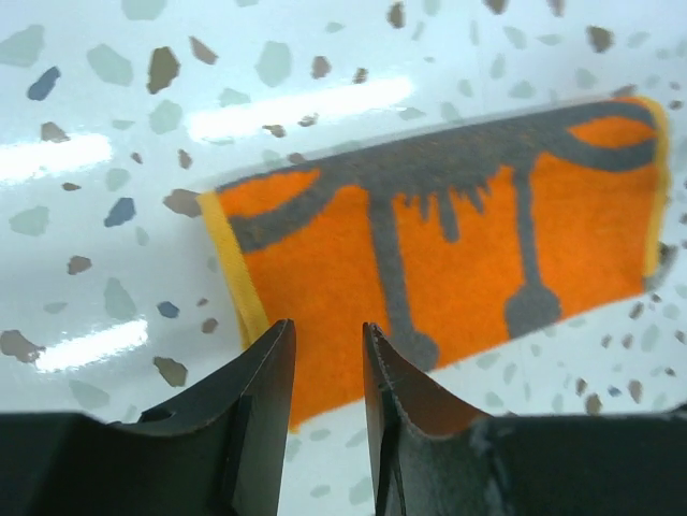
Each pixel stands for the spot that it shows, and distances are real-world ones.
### The point at (558,198) is how far from the point at (488,153)? No need to be exact. Reply in plain English.
About 53 mm, straight-line.

### what depth is the point at (488,153) at
No need to be exact. Reply in plain English.
It's roughly 214 mm from the lens.

### So how far away from us is the point at (645,352) in this picture? No need to be exact. Reply in plain English.
Maybe 305 mm.

### What's the depth to the point at (84,157)? No need to be exact. Reply in plain English.
It's roughly 178 mm from the lens.

### From where the camera is, is the point at (50,108) the more distant one compared to the point at (532,302)? Answer yes or no.
no

### Range to the point at (210,102)? No need to be exact. Reply in plain English.
Its depth is about 190 mm.

### Length of the straight line joining the point at (645,352) and the point at (50,108)? No need to be exact. Reply in plain English.
About 390 mm.

